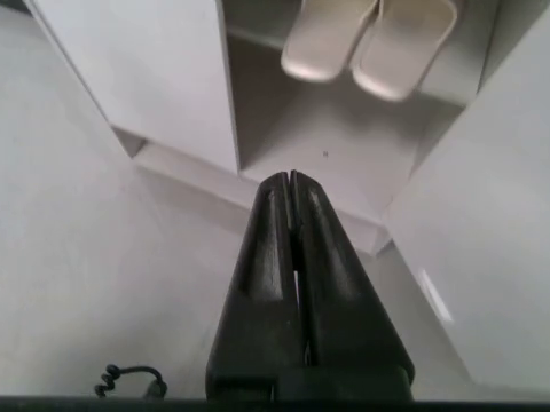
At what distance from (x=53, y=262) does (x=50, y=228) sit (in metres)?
0.075

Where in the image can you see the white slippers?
(368, 33)

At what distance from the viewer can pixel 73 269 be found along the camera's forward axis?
2.252ft

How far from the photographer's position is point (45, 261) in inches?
27.26

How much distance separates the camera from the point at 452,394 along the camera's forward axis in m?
0.604

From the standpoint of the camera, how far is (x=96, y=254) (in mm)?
700

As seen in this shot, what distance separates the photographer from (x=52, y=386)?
2.010 feet

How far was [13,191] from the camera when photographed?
76.3 cm

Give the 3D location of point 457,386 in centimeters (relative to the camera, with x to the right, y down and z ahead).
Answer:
(29.4, 29.1, 61.0)

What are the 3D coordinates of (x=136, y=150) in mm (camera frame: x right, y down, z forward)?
(-296, -119, 788)

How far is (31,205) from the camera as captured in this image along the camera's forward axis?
2.455 ft

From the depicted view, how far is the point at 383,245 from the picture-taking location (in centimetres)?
70.4
